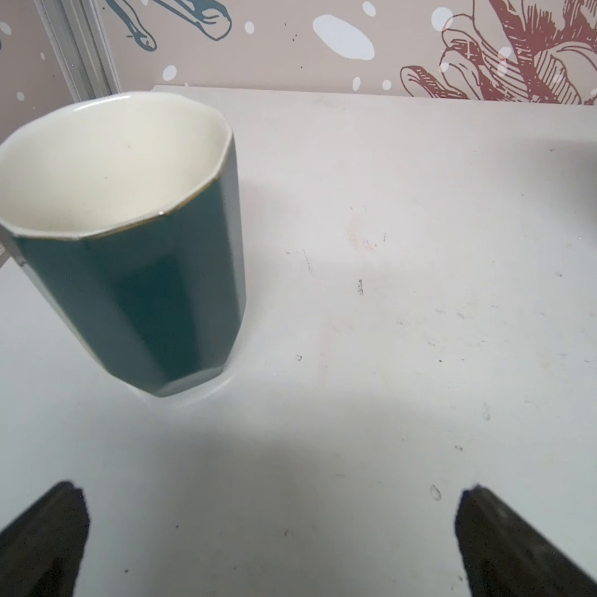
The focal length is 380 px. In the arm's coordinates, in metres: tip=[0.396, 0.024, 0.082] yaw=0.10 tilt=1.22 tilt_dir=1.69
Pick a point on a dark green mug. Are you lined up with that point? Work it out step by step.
Dark green mug: at (105, 194)
Where the gripper would land if it went straight down: (281, 560)
Offset right in the picture ≈ -0.075 m
Offset up in the picture ≈ 0.115 m
Picture right, in the arm's axes = (cos(yaw), sin(yaw)) = (cos(0.10), sin(0.10)) = (0.995, 0.100)
Picture up, in the arm's axes = (-sin(yaw), cos(yaw)) = (-0.100, 0.995)
Move = offset right · picture right + offset up · picture up = -0.075 · (0.995, 0.100) + 0.115 · (-0.100, 0.995) = (-0.086, 0.107) m
Goal = tip + move = (0.396, 0.024) + (-0.086, 0.107) = (0.310, 0.131) m
Distance to move = √((-0.086)² + 0.107²) = 0.137 m
Lined up (within 0.02 m)? 0.137 ≥ 0.02, so no
